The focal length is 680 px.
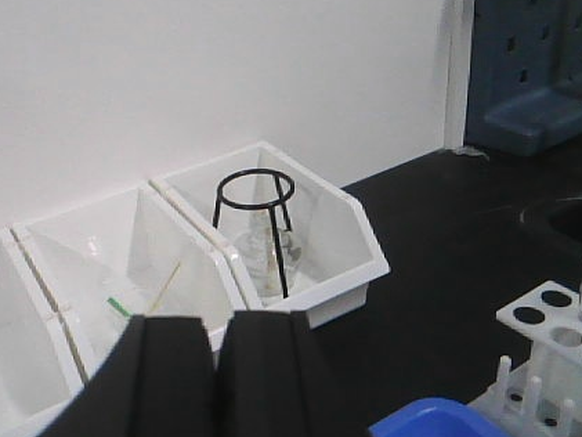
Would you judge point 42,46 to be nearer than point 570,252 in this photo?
Yes

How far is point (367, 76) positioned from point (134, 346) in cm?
82.4

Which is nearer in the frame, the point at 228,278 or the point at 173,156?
the point at 228,278

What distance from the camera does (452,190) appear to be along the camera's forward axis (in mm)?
963

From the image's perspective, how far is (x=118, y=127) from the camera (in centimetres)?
72.8

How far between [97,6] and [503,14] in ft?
1.819

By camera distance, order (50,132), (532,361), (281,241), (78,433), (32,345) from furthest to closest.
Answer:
(281,241), (50,132), (32,345), (532,361), (78,433)

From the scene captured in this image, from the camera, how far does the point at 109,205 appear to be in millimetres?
745

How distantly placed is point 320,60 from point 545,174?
0.366 meters

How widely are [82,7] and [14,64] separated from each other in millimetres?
87

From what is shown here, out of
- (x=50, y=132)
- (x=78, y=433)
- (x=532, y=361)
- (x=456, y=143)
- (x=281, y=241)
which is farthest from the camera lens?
(x=456, y=143)

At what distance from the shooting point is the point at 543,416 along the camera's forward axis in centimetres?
57.1

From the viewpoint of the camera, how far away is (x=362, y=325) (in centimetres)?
73.1

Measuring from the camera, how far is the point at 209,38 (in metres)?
0.745

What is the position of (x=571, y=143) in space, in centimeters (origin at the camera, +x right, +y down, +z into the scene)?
(40.7, -11.1, 105.3)

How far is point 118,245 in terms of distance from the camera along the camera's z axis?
0.765 metres

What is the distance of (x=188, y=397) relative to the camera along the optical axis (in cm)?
9.5

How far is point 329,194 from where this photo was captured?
73.2cm

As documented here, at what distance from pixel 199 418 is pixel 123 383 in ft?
0.040

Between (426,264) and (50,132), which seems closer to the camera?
(50,132)

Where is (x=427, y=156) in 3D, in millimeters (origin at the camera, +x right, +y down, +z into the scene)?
(199, -90, 1027)

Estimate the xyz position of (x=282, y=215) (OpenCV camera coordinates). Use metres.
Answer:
(-0.009, -0.004, 0.758)

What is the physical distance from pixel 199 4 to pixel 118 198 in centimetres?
23.0
